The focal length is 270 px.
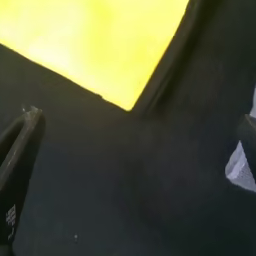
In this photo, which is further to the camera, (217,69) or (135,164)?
(135,164)

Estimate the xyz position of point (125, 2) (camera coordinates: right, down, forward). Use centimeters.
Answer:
(-0.2, -10.2, 21.8)

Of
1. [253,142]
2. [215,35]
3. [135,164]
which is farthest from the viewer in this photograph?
[135,164]

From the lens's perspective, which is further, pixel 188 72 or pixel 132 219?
pixel 132 219

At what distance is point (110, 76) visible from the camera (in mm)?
228

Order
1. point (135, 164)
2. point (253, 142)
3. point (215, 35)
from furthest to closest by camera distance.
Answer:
point (135, 164), point (215, 35), point (253, 142)

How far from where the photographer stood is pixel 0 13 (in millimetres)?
233

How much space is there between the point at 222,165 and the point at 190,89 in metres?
0.072

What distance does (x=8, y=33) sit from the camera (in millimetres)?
235

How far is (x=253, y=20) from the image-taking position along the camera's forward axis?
21.0 centimetres

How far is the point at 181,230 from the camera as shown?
0.802 ft

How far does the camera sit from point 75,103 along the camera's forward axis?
9.43 inches

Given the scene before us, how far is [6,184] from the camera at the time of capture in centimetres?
8.2

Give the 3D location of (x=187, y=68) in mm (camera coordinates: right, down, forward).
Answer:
(49, -50, 222)

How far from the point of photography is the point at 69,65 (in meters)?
0.232

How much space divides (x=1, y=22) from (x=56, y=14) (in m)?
0.052

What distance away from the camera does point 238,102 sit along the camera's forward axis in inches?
8.68

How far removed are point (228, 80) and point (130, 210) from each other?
5.68 inches

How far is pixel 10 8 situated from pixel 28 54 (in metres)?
0.042

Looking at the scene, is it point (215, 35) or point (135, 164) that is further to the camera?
point (135, 164)

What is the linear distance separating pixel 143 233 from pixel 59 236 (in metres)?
0.085

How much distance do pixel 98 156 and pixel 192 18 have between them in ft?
0.464

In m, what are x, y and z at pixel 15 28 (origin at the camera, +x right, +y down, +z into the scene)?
(-0.101, -0.088, 0.233)
